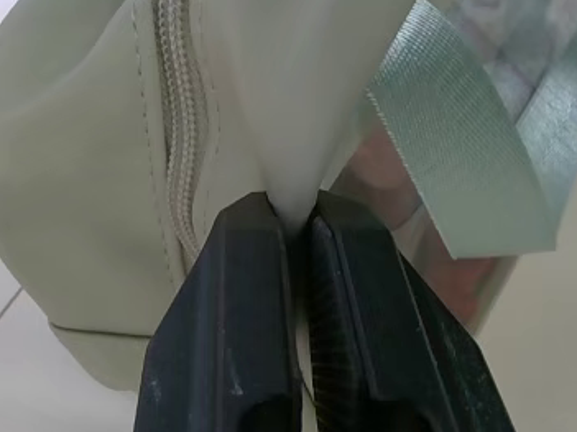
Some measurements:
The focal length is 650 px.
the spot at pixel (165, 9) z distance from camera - 10.6 cm
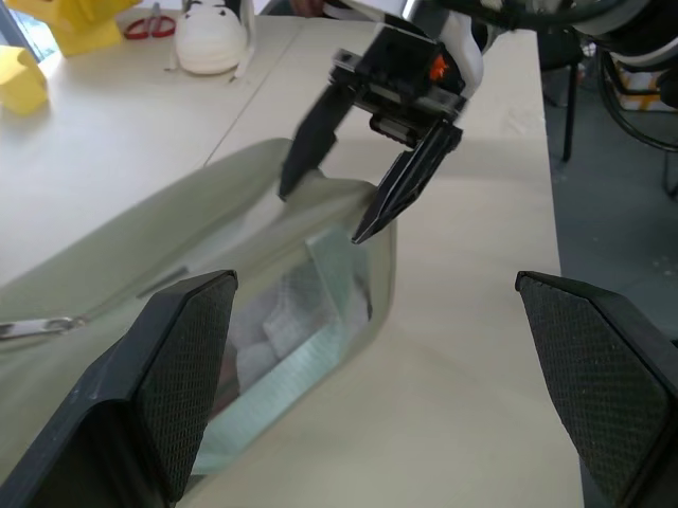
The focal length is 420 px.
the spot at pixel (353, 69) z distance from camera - 21.6 cm
